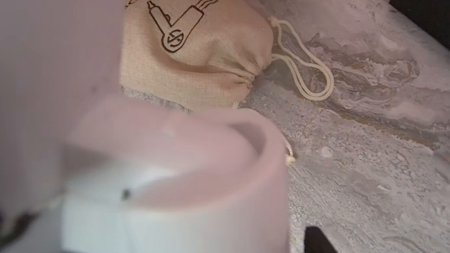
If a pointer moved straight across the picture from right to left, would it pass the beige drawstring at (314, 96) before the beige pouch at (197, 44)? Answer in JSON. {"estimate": "yes"}
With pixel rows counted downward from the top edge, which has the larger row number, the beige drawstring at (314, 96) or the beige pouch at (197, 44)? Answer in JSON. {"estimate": "the beige drawstring"}
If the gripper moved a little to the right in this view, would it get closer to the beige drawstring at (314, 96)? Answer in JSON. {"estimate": "yes"}
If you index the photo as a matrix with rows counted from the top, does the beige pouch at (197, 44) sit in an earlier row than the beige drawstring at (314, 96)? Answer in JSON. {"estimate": "yes"}
